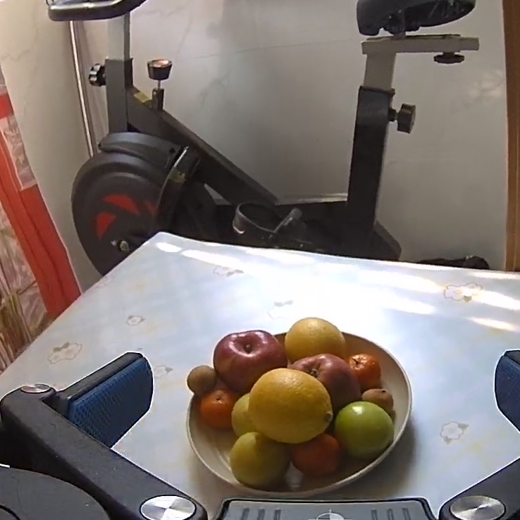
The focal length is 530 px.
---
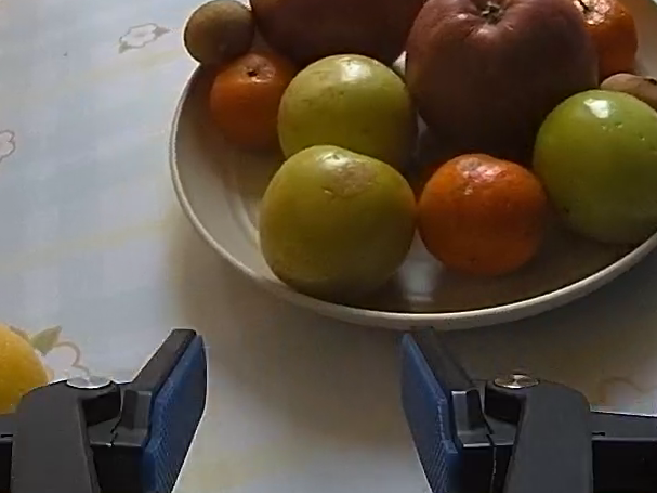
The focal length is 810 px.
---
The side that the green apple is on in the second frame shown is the right.
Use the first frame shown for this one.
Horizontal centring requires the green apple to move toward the left.
